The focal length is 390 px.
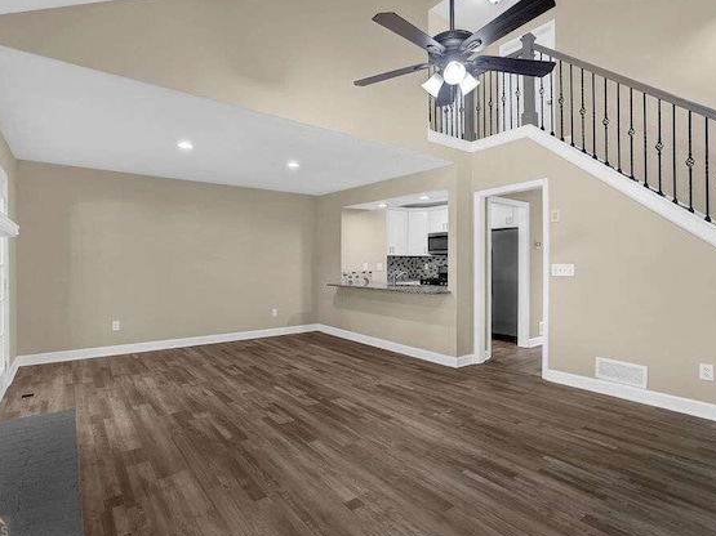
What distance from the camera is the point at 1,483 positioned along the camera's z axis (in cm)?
210

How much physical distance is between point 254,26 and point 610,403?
4.57 meters

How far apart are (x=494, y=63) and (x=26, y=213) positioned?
5.31 metres

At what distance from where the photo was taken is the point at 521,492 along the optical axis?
84.5 inches

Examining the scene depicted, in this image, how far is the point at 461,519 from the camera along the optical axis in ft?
6.26

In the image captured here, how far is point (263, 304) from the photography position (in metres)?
6.45

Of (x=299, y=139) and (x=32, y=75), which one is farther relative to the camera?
(x=299, y=139)

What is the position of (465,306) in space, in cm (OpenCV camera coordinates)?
(134, 48, 492)

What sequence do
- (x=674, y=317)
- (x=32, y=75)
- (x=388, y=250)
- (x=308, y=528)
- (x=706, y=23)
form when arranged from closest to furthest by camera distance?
1. (x=308, y=528)
2. (x=32, y=75)
3. (x=674, y=317)
4. (x=706, y=23)
5. (x=388, y=250)

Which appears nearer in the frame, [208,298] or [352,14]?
[352,14]

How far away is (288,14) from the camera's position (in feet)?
11.4

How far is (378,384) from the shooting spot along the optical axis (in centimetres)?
404

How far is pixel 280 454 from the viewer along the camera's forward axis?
2.53 meters

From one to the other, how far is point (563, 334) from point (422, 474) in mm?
2611

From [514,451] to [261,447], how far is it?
5.60 ft

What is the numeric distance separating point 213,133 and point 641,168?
500 centimetres

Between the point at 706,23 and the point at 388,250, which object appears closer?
the point at 706,23

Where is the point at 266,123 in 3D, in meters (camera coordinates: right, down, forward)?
(-0.83, -1.31, 3.46)

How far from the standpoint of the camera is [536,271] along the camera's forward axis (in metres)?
5.88

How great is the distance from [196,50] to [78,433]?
3.05 meters

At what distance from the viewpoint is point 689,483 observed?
229cm

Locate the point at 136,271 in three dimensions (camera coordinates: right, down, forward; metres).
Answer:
(-3.10, 0.05, 5.23)

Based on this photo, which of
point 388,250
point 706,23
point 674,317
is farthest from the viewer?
point 388,250
